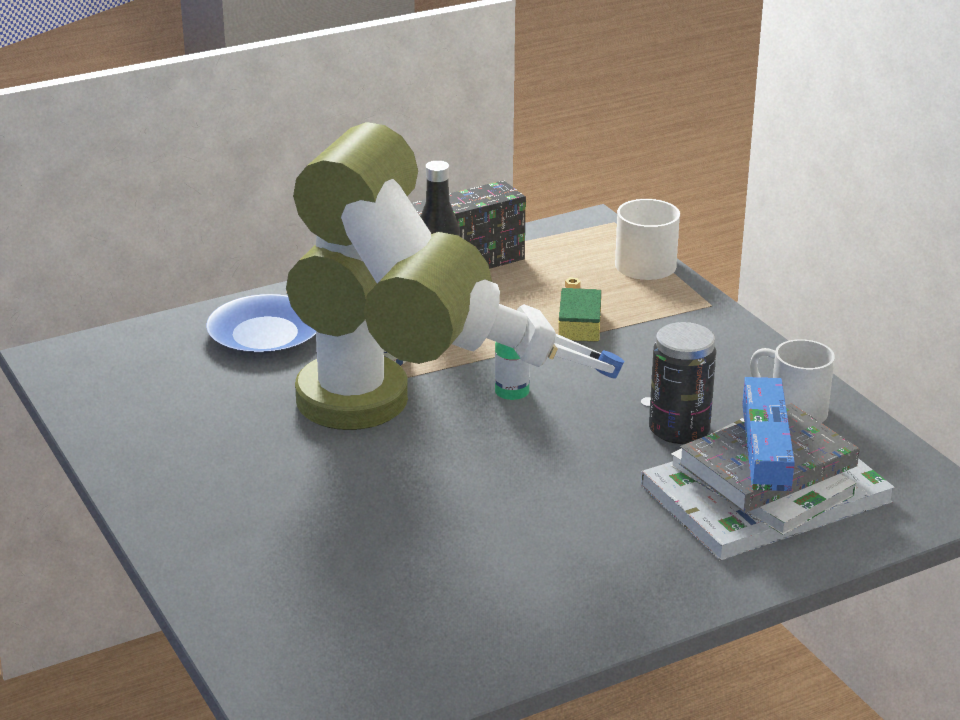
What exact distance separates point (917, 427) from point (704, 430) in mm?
618

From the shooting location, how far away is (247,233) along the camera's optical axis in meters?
2.95

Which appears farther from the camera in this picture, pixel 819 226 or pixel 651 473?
pixel 819 226

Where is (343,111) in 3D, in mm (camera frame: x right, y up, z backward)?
(-218, 396, -2935)

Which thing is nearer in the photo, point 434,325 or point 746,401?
point 434,325

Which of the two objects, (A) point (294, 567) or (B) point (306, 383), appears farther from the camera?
(B) point (306, 383)

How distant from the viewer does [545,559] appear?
2089mm

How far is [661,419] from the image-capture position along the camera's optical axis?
7.481 feet

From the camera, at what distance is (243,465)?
7.380ft

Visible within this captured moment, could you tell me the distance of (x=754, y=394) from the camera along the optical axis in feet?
7.20

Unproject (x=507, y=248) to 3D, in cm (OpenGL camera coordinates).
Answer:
(4.0, 16.3, -268.6)

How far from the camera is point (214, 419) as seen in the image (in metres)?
2.34

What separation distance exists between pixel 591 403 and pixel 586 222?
0.52 meters

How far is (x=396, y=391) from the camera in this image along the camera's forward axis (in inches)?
91.70

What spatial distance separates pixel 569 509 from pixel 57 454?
64.7cm

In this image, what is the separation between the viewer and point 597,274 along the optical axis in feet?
8.77

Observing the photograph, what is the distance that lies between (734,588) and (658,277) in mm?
721
